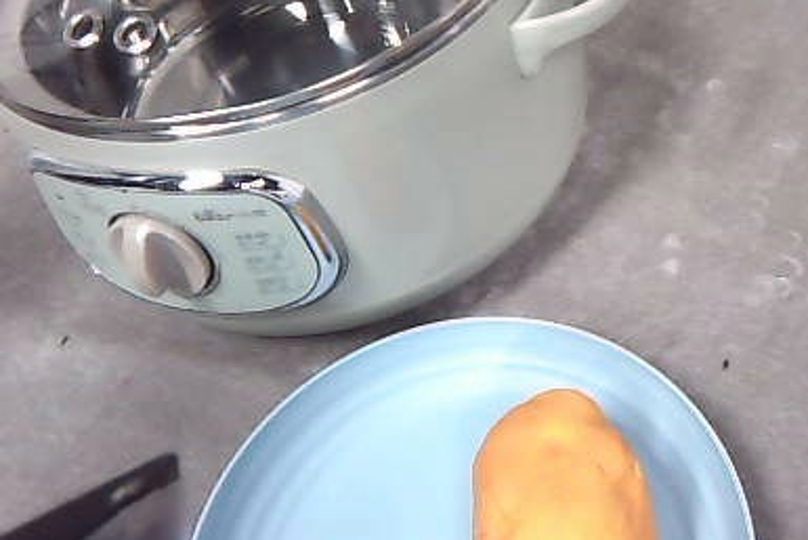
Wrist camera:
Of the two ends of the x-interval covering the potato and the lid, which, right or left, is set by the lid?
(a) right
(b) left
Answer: b
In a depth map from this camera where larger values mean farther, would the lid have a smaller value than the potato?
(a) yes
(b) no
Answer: b
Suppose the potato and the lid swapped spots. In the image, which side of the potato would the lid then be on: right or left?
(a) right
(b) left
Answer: a
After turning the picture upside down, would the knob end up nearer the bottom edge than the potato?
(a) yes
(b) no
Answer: a
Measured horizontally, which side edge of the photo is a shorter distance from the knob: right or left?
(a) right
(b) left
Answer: b
